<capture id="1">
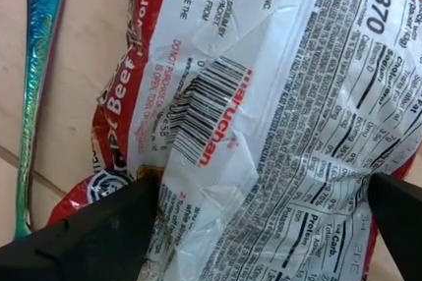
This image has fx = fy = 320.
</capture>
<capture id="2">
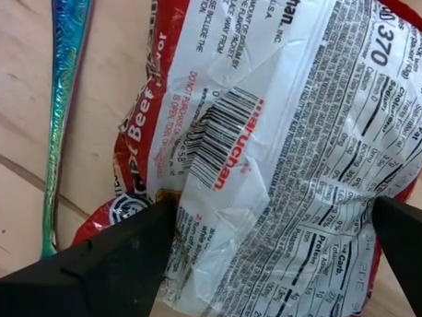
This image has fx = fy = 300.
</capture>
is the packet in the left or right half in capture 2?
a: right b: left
a
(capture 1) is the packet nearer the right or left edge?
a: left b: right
b
